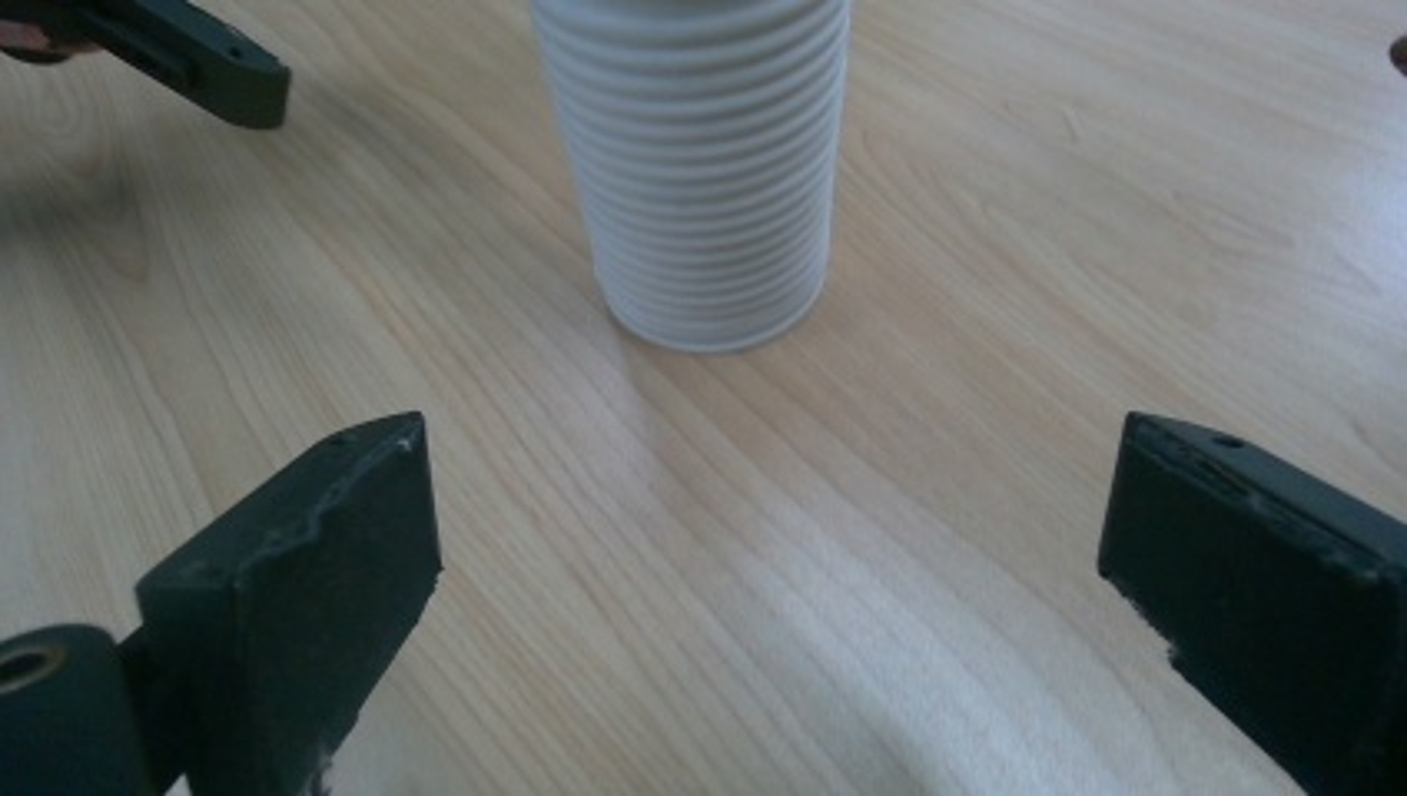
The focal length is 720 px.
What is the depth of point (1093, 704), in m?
0.155
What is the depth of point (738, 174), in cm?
16.2
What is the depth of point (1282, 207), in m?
0.231
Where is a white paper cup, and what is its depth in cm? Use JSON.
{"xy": [695, 84], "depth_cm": 14.2}
